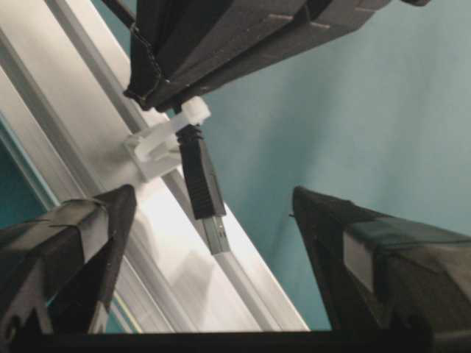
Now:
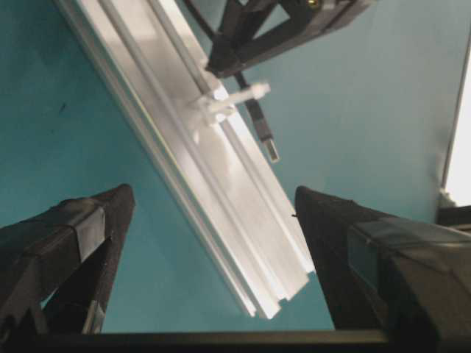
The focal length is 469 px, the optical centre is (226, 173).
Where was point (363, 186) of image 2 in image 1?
out of view
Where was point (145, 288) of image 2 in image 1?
out of view
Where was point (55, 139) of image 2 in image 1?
out of view
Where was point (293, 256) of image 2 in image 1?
out of view
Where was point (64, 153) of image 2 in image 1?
out of view
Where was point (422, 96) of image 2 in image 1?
out of view
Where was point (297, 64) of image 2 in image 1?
hidden
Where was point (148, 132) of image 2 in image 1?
out of view
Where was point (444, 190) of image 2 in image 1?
out of view
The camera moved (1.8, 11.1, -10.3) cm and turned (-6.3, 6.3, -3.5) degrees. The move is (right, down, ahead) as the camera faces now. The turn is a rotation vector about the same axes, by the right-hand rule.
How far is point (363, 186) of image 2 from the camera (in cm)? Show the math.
In image 1: out of view, so can't triangulate
Depth ~ 39.4 cm
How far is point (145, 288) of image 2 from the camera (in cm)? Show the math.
In image 1: out of view, so can't triangulate
Depth ~ 28.3 cm
